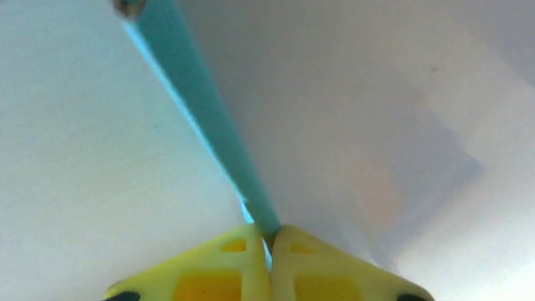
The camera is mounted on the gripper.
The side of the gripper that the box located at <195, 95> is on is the left.
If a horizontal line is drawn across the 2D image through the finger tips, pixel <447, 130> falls above it.
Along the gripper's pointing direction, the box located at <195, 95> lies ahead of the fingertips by 0.3 in.
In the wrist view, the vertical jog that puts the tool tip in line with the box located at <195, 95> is 1.3 in up.
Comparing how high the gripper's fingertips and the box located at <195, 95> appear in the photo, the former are lower.
